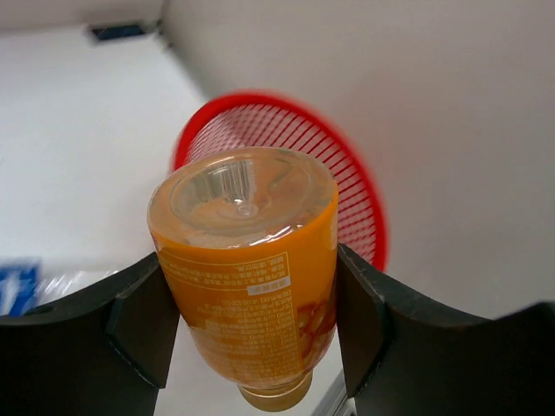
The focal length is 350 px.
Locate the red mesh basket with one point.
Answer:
[366,203]

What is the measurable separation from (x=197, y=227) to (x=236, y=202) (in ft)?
0.069

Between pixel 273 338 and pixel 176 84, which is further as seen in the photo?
pixel 176 84

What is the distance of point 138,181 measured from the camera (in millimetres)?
485

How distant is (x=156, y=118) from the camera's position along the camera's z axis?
53.9 centimetres

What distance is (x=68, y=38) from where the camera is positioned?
0.506 metres

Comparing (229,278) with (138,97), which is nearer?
(229,278)

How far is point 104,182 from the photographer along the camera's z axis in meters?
0.458

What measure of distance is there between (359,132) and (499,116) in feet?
0.628

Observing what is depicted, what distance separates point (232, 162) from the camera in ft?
0.403

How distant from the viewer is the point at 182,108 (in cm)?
57.6

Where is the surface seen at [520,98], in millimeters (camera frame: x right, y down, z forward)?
(282, -127, 402)

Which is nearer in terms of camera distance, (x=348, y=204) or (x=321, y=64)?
(x=348, y=204)

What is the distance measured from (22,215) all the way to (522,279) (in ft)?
2.153

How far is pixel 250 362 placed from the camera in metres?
0.105

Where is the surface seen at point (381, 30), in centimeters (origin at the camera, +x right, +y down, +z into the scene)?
(14.1, -24.0, 46.6)

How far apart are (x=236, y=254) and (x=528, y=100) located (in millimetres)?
454

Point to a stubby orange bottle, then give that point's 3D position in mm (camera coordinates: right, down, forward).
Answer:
(247, 260), at (-7, 13, 85)

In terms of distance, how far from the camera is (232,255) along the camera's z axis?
8.4cm
